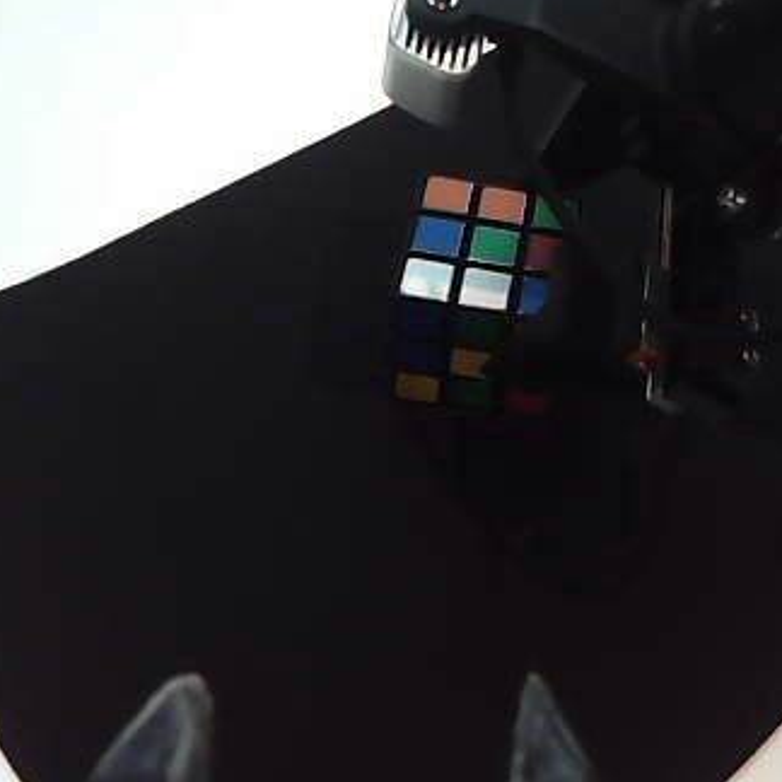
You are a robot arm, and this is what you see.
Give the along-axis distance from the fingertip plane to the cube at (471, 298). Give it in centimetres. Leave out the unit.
24

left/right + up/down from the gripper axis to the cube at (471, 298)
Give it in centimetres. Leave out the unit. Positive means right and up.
1, -9

